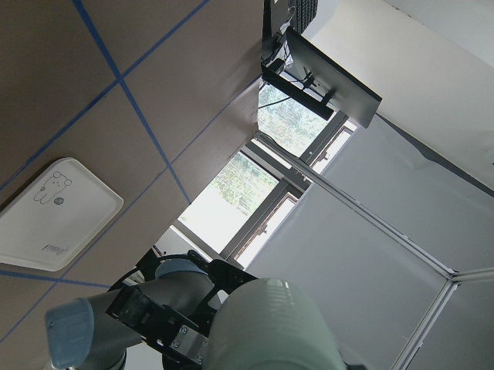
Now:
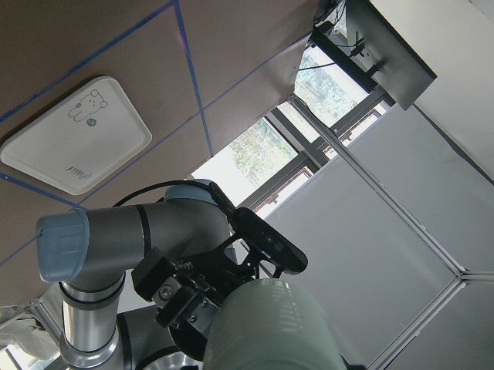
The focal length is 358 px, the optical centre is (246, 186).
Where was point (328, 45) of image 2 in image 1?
[281, 83]
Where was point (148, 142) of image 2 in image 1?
[121, 206]
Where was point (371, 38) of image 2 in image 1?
[317, 71]
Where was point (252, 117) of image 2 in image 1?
[223, 159]
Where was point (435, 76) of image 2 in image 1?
[381, 99]
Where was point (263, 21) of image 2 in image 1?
[211, 76]
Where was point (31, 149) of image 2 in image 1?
[2, 239]
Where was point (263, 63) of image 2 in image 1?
[221, 111]
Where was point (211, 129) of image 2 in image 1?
[182, 179]
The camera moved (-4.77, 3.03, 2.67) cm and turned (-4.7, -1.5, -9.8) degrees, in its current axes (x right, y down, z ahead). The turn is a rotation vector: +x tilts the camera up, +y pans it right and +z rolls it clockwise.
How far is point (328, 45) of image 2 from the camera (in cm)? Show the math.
Same point in image 1: (281, 83)
Lens distortion: small
Corrected for the turn = (281, 83) rotated by (4.7, 1.5, 9.8) degrees = (312, 59)
Shift in x = 312 - 328 = -16 px
Pixels from centre = 312 - 246 = 66 px
Depth = (focal length * move right - pixels from centre * move ahead) / shift = (358 * (-4.77) - 66 * 2.67) / (-16) = (-1707.66 - 176.22) / (-16) = -1883.88 / (-16) = 117.7 cm
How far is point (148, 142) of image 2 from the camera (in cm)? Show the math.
Same point in image 1: (121, 206)
Lens distortion: small
Corrected for the turn = (121, 206) rotated by (4.7, 1.5, 9.8) degrees = (132, 156)
Shift in x = 132 - 148 = -16 px
Pixels from centre = 132 - 246 = -114 px
Depth = (focal length * move right - pixels from centre * move ahead) / shift = (358 * (-4.77) - (-114) * 2.67) / (-16) = (-1707.66 - (-304.38)) / (-16) = -1403.28 / (-16) = 87.7 cm
